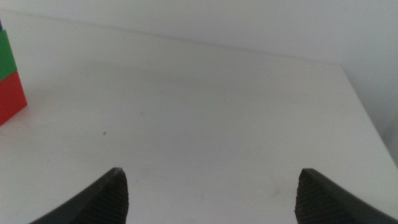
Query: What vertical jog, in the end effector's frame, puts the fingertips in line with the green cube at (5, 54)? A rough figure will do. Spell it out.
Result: nineteen millimetres up
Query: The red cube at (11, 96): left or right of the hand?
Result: left
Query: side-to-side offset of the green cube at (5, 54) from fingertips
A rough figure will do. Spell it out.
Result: two hundred thirty-three millimetres to the left
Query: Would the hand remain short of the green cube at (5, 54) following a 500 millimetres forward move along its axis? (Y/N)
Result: N
